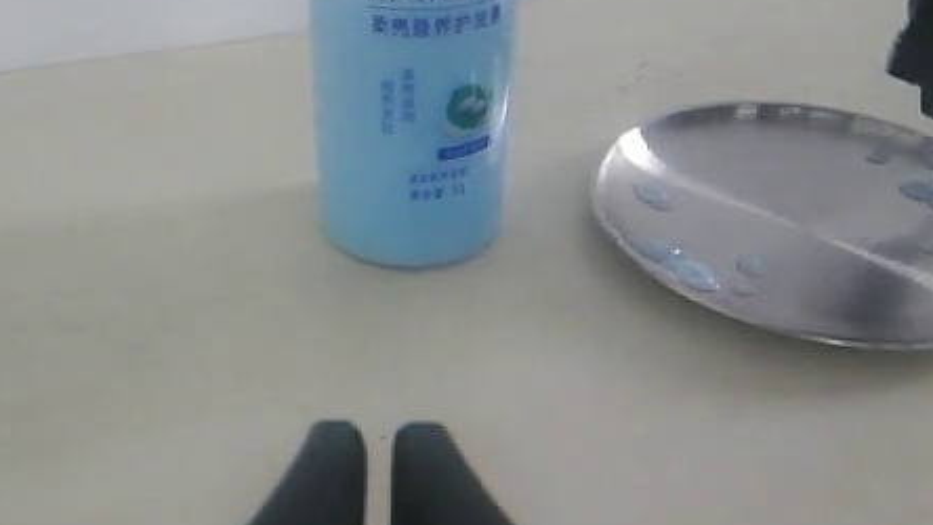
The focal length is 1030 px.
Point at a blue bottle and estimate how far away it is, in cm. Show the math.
Position in the image: (415, 76)
Endpoints: (311, 32), (514, 36)
Span in the image = sqrt((514 - 311)^2 + (36 - 32)^2) = 203 px
Actual span ≈ 8.1 cm
Depth = focal length * actual span / span in the image = 1030 * 8.1 / 203 = 41.1 cm
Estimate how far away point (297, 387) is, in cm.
39.6
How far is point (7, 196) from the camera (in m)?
0.514
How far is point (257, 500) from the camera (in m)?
0.350
